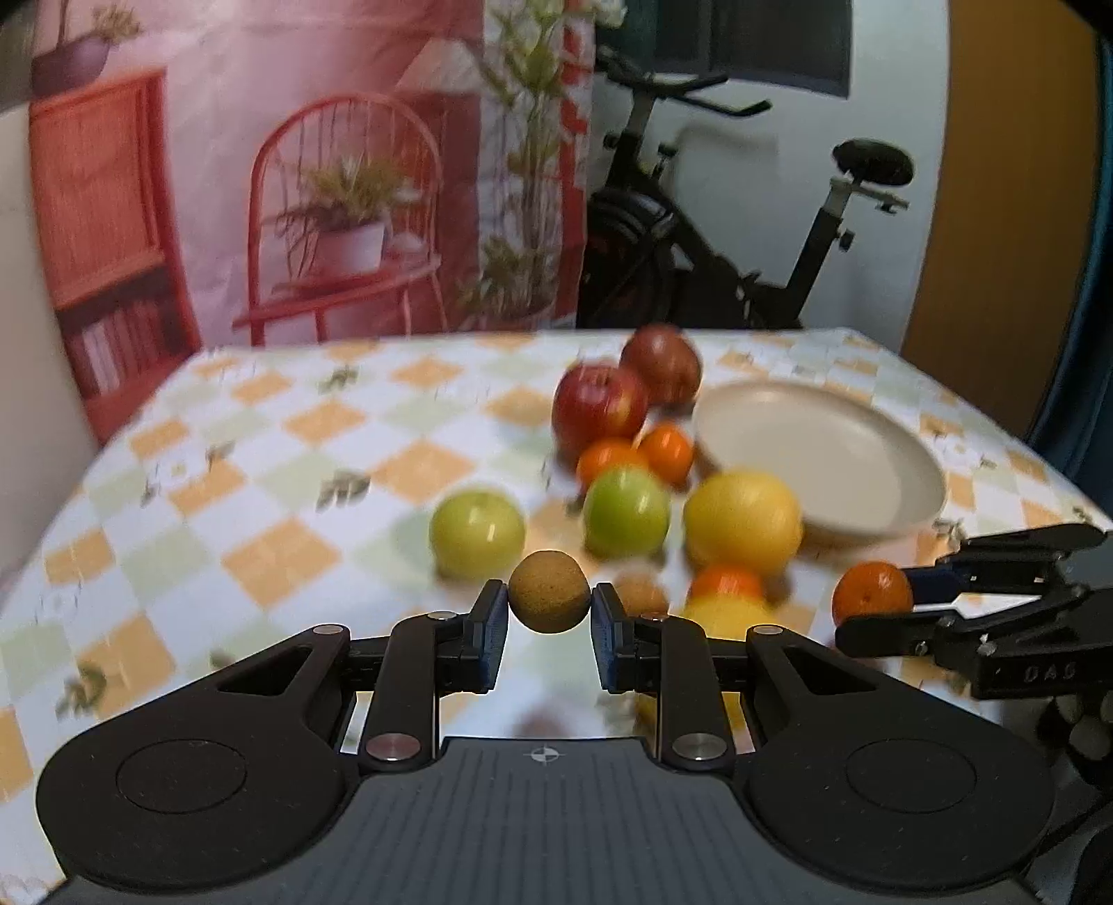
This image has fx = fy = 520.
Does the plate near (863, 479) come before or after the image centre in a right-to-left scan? before
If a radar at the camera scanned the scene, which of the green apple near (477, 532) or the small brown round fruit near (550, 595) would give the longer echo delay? the green apple
